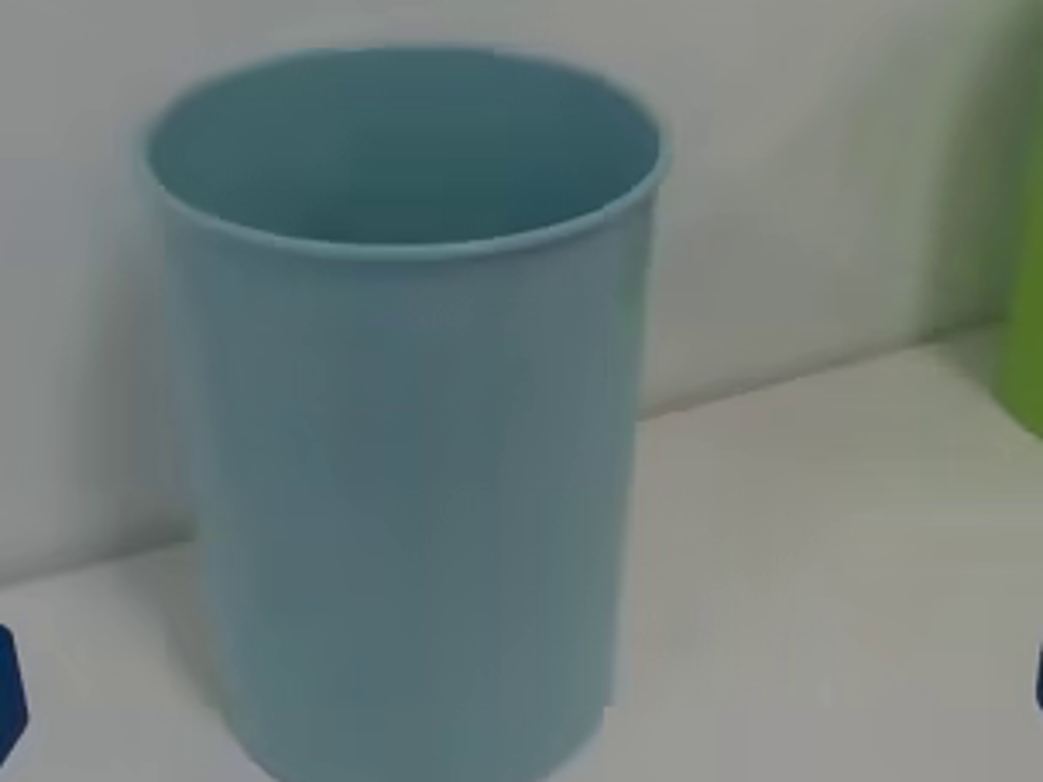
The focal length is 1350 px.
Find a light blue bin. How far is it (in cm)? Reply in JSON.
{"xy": [409, 354], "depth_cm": 36.2}
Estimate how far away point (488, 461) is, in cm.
38.8
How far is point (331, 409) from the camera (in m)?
0.371
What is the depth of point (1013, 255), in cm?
73.1
